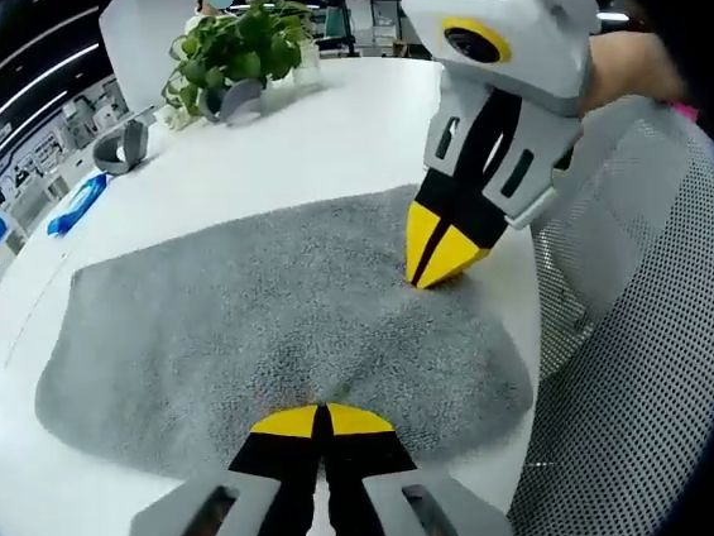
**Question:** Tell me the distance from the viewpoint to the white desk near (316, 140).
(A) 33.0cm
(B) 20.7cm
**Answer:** (A)

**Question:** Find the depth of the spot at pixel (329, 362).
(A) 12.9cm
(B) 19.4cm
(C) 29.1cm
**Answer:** (A)

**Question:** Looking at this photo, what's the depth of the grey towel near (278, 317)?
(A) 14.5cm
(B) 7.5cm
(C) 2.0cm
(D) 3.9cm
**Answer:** (A)

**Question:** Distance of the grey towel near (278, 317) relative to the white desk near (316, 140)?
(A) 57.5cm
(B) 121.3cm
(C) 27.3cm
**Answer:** (C)

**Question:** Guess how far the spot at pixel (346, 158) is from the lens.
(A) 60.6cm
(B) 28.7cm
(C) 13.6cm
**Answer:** (B)

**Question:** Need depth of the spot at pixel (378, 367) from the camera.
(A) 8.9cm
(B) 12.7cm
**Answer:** (B)

